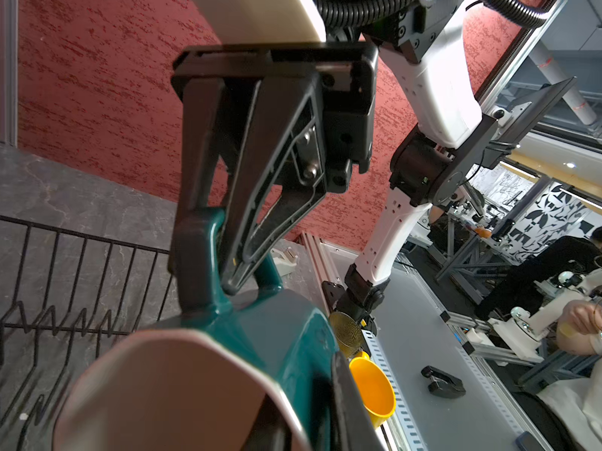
[request] For the log: distance between the point at (236, 224) and the point at (136, 85) in centimeters? Answer in a sentence.
[reply] The direct distance between the point at (236, 224) and the point at (136, 85) works out to 64.2 cm.
[request] For this image, determine the depth of the point at (143, 108). (in centimeters) Answer in a sentence.
[reply] The estimated depth of the point at (143, 108) from the camera is 58.8 cm.
[request] I'm trying to figure out if the point at (356, 114) or the point at (236, 224) is closer to the camera. Which? Answer in a sentence.
[reply] Checking the point at (356, 114) against the point at (236, 224), the one with less depth is the point at (236, 224).
